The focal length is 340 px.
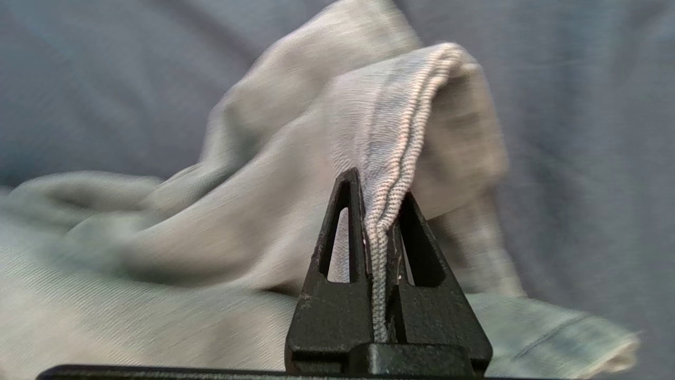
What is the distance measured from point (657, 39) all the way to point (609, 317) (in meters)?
0.14

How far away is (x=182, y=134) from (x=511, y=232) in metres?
0.22

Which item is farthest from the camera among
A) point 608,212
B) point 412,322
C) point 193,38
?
point 193,38

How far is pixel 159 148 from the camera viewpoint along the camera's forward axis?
9.61 inches

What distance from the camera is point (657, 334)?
0.17 m

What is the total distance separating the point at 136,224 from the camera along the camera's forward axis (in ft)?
0.62

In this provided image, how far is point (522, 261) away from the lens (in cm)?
18.6

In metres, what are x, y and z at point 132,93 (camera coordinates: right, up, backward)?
(-0.164, 0.078, -0.267)

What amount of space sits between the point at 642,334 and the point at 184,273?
236 millimetres

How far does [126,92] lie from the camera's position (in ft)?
0.89

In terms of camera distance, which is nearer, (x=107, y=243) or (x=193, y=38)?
(x=107, y=243)

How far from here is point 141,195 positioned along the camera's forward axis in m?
0.20

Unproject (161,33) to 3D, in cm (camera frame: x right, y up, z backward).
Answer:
(-13.9, 12.3, -26.4)

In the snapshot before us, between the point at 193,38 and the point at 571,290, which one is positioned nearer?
the point at 571,290

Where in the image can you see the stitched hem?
(390, 159)

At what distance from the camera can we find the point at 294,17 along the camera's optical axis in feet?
0.75

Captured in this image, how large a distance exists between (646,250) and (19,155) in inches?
16.84

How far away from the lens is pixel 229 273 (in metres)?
0.18
